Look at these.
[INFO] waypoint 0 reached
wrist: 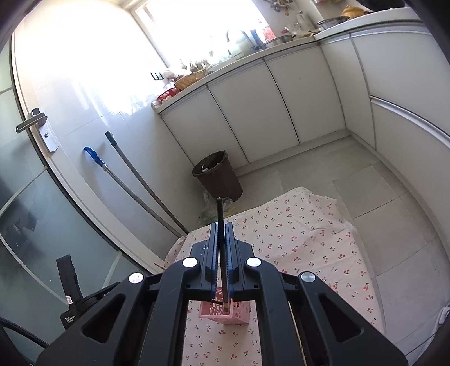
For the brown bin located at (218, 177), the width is 0.22 m.
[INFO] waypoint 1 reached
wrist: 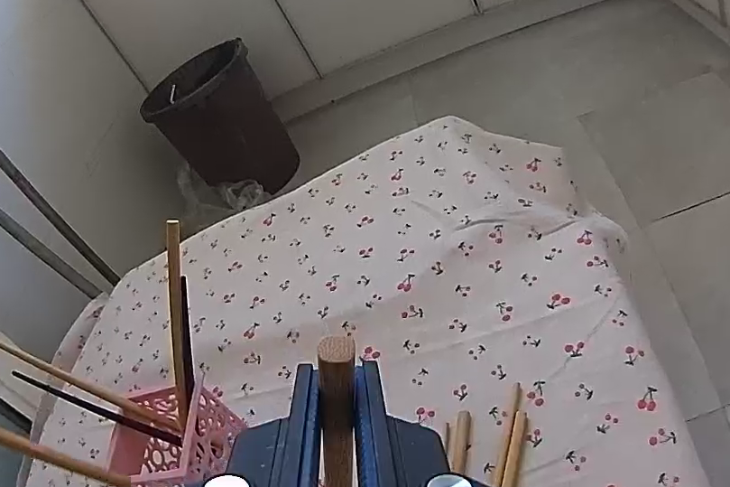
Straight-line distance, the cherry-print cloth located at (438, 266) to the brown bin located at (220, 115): 0.71 m.
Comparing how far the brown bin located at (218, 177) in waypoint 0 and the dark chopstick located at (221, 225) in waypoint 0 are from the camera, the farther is the brown bin.
